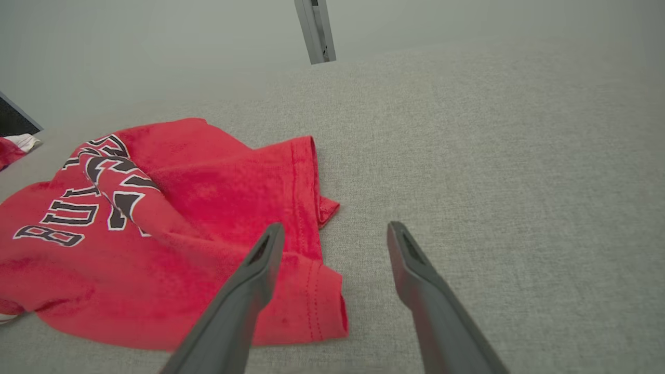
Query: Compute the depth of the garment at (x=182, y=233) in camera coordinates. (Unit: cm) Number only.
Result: 17.5
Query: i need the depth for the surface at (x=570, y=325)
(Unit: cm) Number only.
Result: 12.6
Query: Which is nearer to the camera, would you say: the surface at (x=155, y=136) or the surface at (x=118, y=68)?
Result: surface at (x=155, y=136)
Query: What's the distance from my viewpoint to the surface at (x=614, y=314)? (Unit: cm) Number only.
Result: 12.3
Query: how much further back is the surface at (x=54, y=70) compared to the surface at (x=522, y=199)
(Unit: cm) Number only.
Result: 50.4
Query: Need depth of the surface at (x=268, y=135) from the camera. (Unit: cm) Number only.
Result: 26.2
